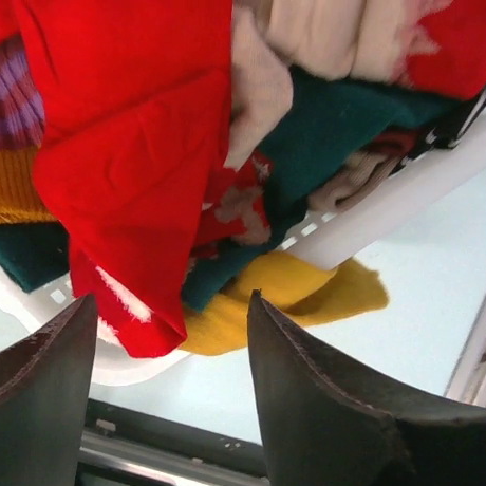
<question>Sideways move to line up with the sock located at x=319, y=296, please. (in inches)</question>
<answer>2.6 in right to line up with the sock located at x=319, y=296.</answer>
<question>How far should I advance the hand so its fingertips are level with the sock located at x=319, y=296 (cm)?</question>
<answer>Looks like 3.1 cm.</answer>
